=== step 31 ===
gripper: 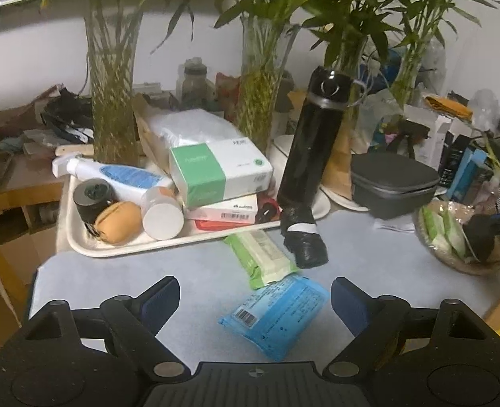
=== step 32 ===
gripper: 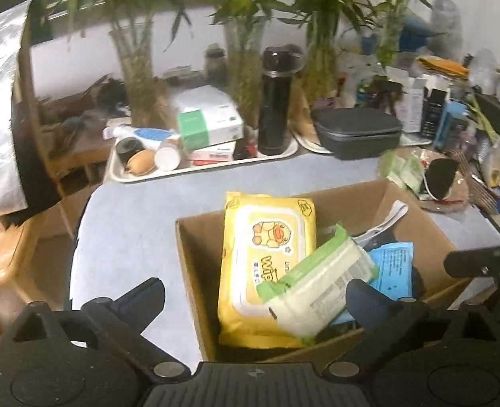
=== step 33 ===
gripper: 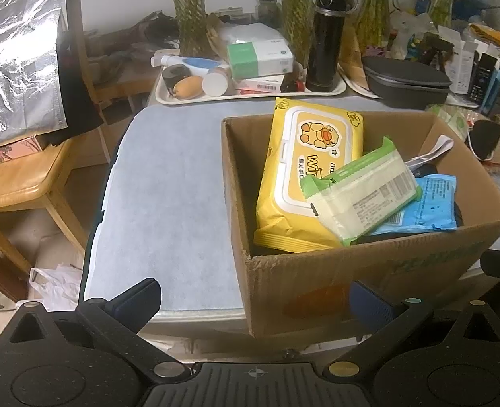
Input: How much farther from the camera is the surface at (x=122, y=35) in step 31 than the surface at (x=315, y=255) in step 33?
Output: 0.179m
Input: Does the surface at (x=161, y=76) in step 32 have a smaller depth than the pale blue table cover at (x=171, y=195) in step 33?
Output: no
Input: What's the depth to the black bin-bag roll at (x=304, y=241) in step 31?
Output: approx. 0.400m
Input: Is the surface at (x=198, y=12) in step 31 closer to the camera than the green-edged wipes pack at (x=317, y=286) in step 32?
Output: no
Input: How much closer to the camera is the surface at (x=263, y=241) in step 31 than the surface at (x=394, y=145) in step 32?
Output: 0.254m
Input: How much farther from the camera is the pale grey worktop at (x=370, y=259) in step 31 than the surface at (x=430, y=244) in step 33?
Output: 0.241m
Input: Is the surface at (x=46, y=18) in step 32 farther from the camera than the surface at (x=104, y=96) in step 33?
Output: no
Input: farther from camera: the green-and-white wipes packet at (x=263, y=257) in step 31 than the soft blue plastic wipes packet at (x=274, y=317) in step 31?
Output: yes
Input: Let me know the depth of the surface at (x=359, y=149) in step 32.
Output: approx. 0.632m
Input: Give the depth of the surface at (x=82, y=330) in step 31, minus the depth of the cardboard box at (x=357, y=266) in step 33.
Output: -0.117m
